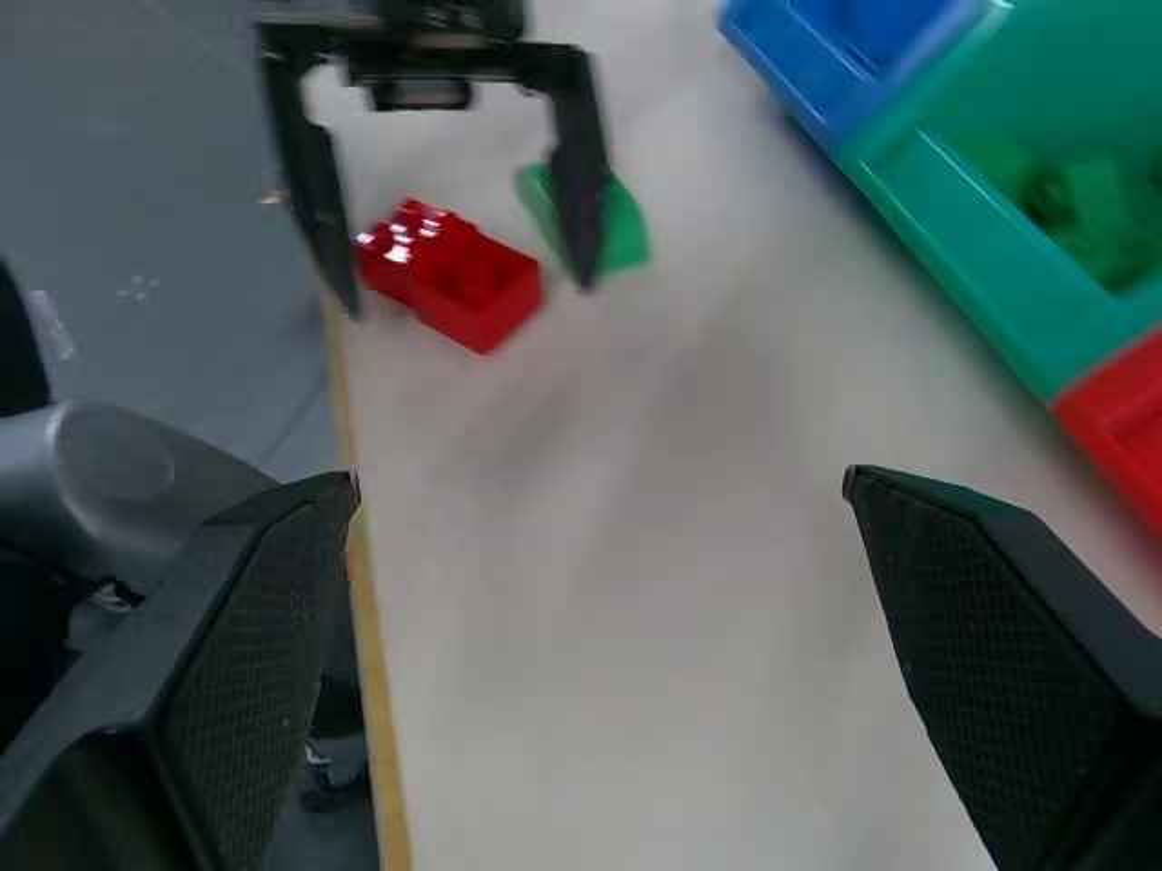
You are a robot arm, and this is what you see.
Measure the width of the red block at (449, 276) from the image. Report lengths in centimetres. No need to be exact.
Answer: Around 4 centimetres across.
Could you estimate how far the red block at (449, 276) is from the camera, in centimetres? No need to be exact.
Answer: Roughly 23 centimetres from the viewpoint.
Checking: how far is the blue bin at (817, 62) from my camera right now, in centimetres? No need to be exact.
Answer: Roughly 26 centimetres.
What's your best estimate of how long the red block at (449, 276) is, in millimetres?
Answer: around 62 millimetres
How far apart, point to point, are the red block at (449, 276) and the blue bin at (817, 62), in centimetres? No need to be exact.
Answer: About 16 centimetres.
